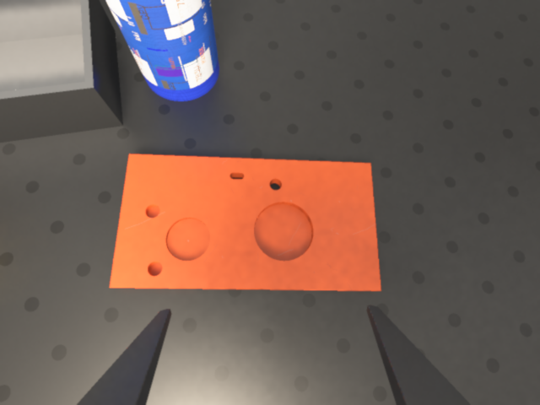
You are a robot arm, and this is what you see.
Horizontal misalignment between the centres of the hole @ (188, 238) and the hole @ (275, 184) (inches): 3
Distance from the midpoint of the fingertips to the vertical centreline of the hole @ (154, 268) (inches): 3
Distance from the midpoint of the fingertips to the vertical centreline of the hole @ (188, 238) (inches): 3
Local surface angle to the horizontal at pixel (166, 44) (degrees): 90
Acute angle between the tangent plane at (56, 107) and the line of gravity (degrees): 0
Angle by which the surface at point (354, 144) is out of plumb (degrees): 90
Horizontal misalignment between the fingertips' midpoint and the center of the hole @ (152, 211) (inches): 4
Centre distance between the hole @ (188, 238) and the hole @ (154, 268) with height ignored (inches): 1
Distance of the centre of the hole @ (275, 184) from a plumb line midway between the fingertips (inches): 3
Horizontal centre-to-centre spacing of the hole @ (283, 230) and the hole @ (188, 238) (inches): 3
